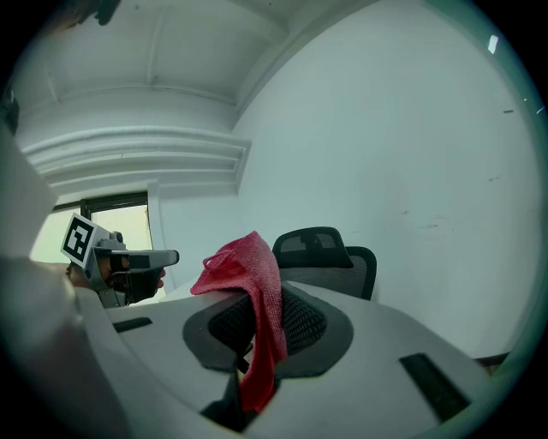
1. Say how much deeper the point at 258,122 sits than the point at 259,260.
~107.1cm
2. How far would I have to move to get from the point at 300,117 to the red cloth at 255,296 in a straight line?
~110.2cm
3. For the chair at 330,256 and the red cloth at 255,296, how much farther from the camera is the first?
~40.7cm
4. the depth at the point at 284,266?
~61.2cm
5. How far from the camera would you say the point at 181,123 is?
~118.1cm
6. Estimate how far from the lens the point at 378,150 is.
~50.8cm
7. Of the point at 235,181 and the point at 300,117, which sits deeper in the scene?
the point at 235,181
